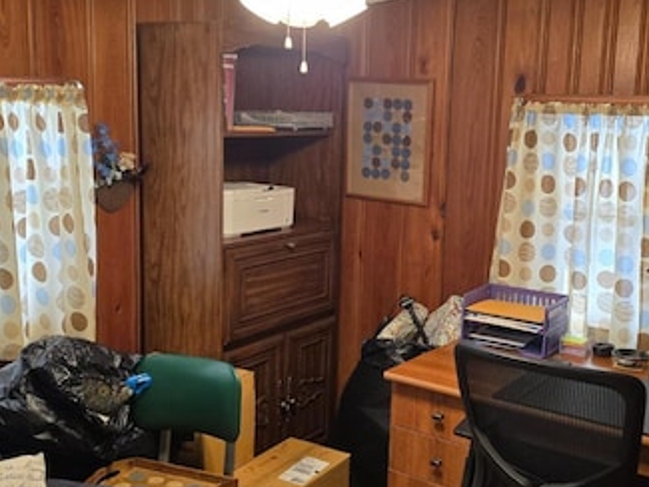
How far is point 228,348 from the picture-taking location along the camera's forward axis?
3291mm

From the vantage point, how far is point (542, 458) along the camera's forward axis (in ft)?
6.99

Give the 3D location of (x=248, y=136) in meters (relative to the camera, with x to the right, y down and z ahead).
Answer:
(-0.31, -0.44, 3.48)

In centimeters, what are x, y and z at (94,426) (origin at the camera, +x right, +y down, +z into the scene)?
(-72, 58, 273)

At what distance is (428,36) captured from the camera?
11.4ft

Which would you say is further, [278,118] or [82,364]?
[278,118]

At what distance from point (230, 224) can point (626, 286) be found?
1.52 m

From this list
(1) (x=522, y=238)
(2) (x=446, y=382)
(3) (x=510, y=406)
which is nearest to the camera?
(3) (x=510, y=406)

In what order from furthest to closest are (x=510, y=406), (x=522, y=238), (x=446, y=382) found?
(x=522, y=238) → (x=446, y=382) → (x=510, y=406)

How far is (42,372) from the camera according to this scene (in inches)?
105

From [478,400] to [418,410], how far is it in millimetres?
613

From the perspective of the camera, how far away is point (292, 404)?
3693 mm

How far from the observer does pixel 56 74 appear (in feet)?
9.67

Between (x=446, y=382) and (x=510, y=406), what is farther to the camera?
(x=446, y=382)

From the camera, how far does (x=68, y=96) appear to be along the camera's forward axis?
9.65 ft

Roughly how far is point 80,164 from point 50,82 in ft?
0.97

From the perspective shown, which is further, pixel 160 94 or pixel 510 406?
pixel 160 94

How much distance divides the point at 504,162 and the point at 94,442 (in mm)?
1843

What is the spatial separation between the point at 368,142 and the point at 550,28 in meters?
0.95

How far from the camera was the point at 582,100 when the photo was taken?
3078 mm

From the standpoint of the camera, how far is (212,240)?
10.3ft

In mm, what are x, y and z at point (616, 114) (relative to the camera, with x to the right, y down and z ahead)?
(1063, -470, 3001)

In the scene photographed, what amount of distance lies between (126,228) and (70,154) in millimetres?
415
